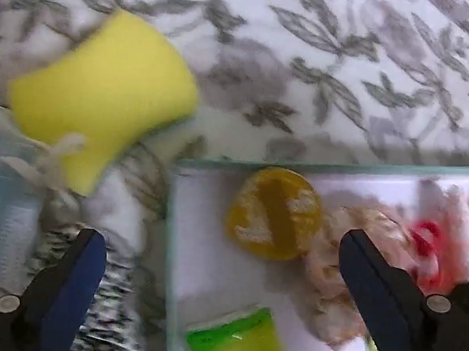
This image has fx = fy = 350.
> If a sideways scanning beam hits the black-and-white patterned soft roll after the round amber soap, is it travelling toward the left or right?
left
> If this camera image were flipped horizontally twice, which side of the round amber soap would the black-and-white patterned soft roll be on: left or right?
left
